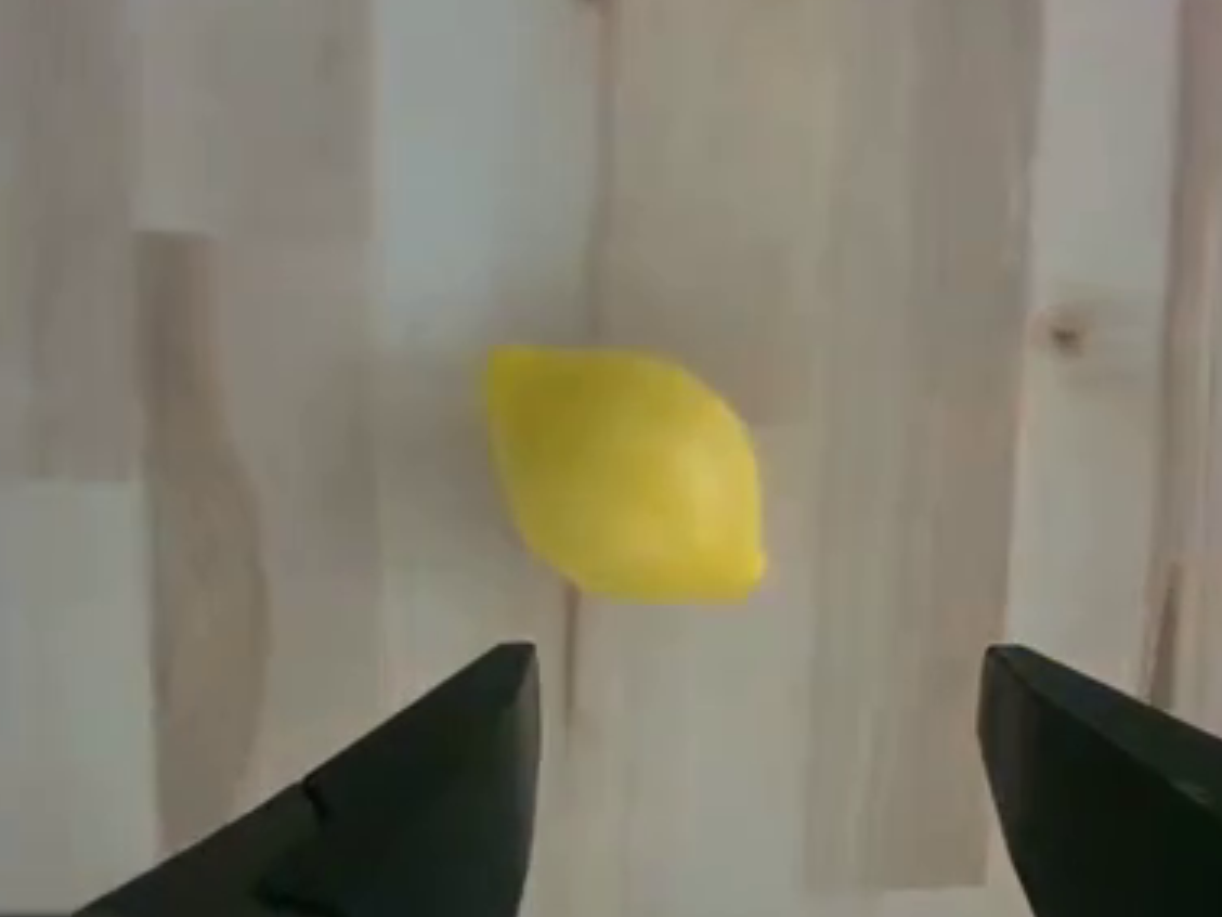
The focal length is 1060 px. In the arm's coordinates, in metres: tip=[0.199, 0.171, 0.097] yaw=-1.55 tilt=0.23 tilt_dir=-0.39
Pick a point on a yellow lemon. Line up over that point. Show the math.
Yellow lemon: pixel (619, 437)
Going straight down, the gripper lands at: (709, 554)
Gap right in the image: about -0.016 m
Gap up in the image: about 0.020 m
Image right, in the arm's axes = (cos(yaw), sin(yaw)) = (cos(-1.55), sin(-1.55)) = (0.021, -1.000)
Image up, in the arm's axes = (-sin(yaw), cos(yaw)) = (1.000, 0.021)
Move = gap right * image right + gap up * image up = -0.016 * (0.021, -1.000) + 0.020 * (1.000, 0.021) = (0.020, 0.016) m
Goal = tip + move = (0.199, 0.171) + (0.020, 0.016) = (0.219, 0.187) m
Length of the move = sqrt(0.020^2 + 0.016^2) = 0.026 m
Already lined up (within 0.02 m)? 0.026 >= 0.02, so no
